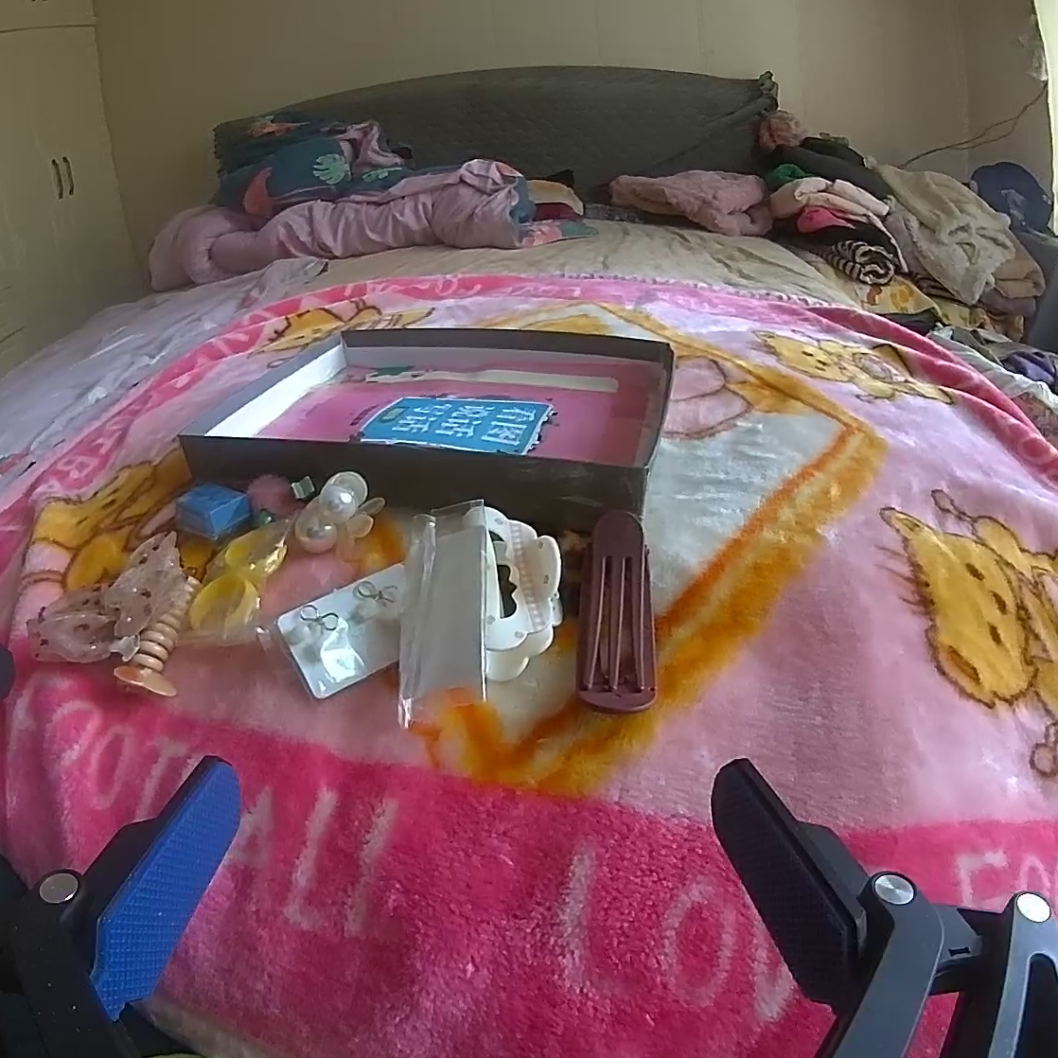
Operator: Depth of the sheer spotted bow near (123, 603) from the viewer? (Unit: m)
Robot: 0.233 m
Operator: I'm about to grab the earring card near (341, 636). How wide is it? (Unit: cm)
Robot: 5.1 cm
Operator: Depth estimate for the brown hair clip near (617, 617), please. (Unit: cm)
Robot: 24.2 cm
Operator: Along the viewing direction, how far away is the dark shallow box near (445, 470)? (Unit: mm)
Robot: 293 mm
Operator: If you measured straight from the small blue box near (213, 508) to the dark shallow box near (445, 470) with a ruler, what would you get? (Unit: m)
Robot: 0.135 m
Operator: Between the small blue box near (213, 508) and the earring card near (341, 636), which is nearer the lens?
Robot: the earring card
